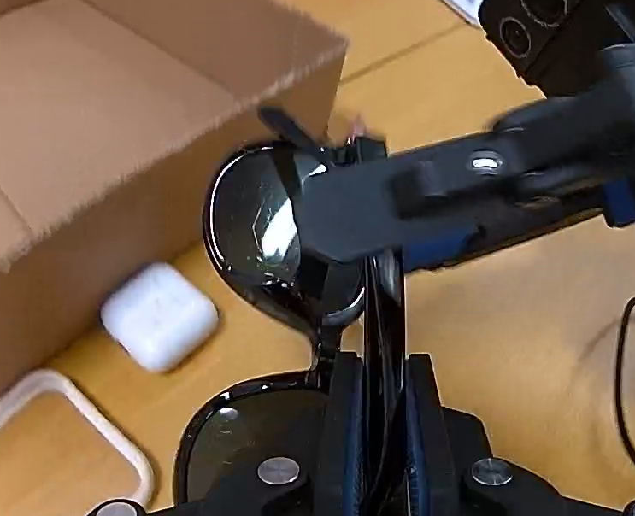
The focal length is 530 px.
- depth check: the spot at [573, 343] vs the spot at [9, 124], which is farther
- the spot at [9, 124]
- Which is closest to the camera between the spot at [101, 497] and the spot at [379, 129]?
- the spot at [101, 497]
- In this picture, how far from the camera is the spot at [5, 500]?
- 16.9 centimeters
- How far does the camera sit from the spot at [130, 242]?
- 20.9 centimeters
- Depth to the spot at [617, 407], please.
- 23.4 centimeters
